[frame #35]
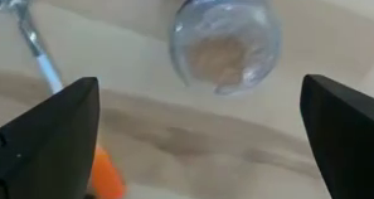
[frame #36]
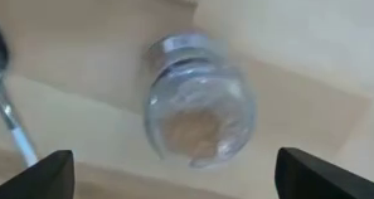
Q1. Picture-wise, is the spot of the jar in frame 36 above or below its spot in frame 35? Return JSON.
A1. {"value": "below"}

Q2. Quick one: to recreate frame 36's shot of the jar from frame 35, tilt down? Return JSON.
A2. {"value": "no"}

